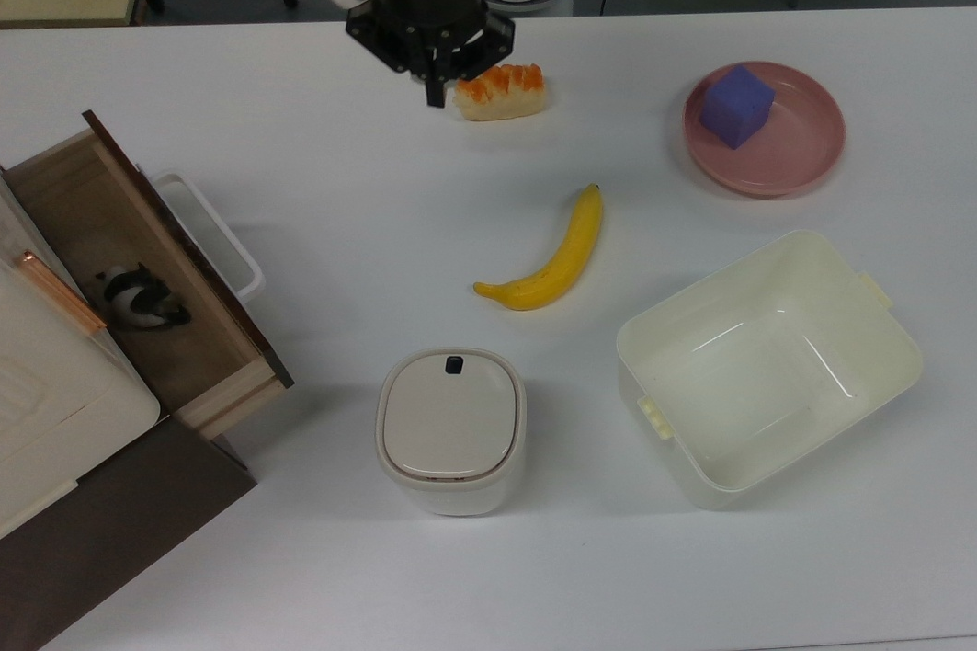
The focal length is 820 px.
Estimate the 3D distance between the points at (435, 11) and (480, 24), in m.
0.053
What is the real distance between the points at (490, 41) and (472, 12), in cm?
3.7
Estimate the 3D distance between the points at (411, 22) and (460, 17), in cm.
3.5
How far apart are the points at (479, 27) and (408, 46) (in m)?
0.058
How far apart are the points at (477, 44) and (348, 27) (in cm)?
9.7
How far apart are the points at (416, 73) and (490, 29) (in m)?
0.078
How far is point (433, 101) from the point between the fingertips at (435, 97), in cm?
1.1
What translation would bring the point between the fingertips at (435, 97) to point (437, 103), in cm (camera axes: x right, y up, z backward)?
0.4, -0.8, 0.9
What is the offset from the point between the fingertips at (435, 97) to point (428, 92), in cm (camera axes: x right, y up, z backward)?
-0.1, -0.2, 2.3
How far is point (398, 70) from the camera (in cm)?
65.2
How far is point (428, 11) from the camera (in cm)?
55.5
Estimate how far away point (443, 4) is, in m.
0.553
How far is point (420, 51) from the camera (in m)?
0.624
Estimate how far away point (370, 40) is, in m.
0.622
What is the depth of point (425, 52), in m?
0.637
